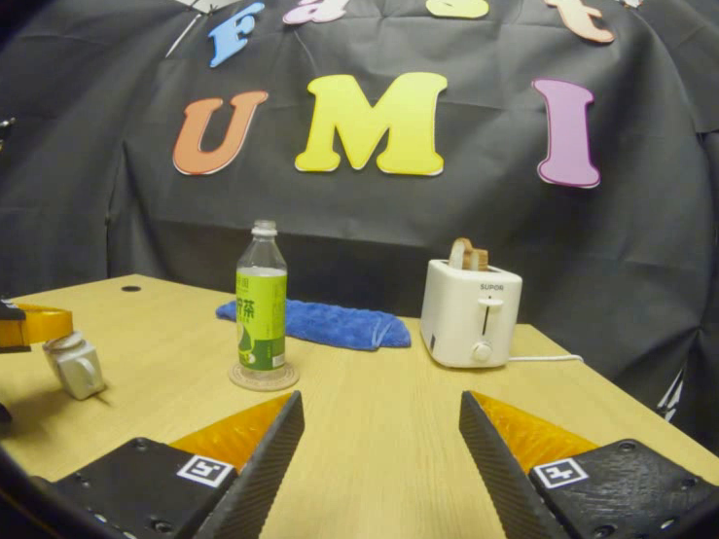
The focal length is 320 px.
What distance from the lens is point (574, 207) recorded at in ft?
1.699

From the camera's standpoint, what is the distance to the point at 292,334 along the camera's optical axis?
1.707 feet

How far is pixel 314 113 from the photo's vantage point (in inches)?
26.32

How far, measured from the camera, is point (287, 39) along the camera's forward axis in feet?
2.300

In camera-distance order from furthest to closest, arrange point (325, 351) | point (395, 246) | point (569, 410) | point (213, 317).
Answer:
point (395, 246) > point (213, 317) > point (325, 351) > point (569, 410)

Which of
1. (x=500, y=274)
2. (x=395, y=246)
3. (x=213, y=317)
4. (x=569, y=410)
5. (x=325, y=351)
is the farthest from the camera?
(x=395, y=246)

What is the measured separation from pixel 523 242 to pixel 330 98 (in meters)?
0.590

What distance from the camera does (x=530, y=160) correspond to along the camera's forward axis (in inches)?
20.97

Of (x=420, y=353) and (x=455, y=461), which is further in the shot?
(x=420, y=353)

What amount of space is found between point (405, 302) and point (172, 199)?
0.723 meters

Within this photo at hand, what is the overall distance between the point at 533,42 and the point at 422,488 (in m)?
1.038

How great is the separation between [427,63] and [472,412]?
0.817 metres

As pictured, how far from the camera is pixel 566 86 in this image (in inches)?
19.02

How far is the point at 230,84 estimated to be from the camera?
74.3 cm

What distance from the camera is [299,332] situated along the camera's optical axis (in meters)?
0.518

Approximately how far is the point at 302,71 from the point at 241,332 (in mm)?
776

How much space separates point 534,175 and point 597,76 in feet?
1.369

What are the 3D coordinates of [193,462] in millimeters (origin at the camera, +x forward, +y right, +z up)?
(68, -53, -67)

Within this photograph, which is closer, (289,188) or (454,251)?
(454,251)

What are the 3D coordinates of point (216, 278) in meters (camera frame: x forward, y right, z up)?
(0.749, -0.372, -0.029)

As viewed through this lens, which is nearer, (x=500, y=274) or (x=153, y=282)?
(x=500, y=274)

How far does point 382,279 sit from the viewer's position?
656mm

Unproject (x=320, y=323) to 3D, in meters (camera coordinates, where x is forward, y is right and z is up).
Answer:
(0.543, -0.070, -0.108)
